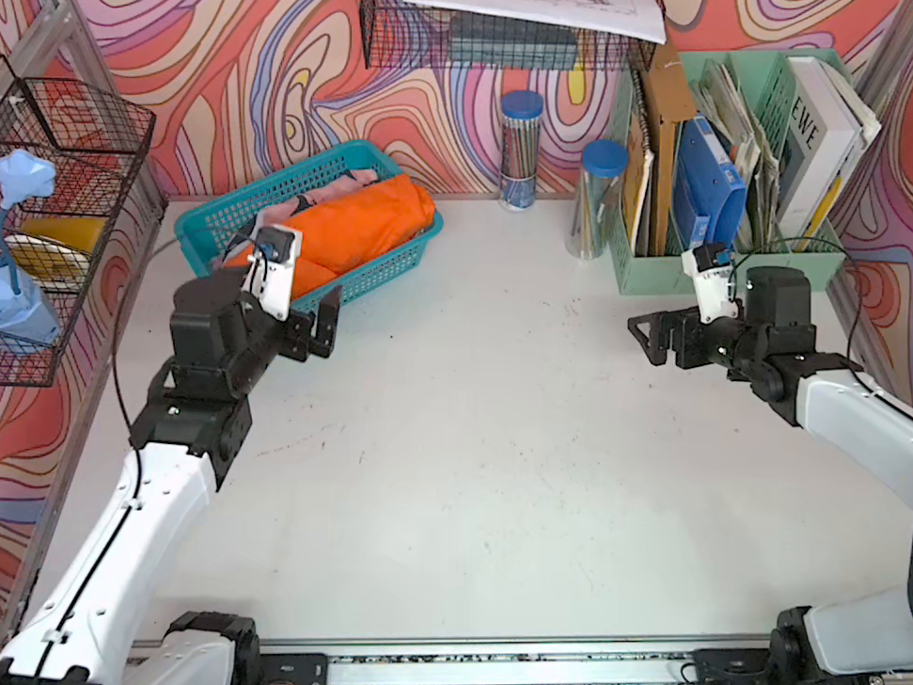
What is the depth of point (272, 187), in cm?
111.8
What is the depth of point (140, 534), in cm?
48.4
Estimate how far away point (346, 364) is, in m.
1.064
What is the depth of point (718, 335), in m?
0.793
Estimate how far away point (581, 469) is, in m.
0.915
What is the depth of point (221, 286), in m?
0.611
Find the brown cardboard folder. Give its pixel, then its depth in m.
(668, 85), 0.903 m
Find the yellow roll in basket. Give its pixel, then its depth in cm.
(51, 251), 71.6 cm
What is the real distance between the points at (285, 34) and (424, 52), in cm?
20.9
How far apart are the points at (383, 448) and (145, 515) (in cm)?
45.9
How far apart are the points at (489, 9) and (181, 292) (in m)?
0.433
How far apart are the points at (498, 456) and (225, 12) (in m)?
0.739
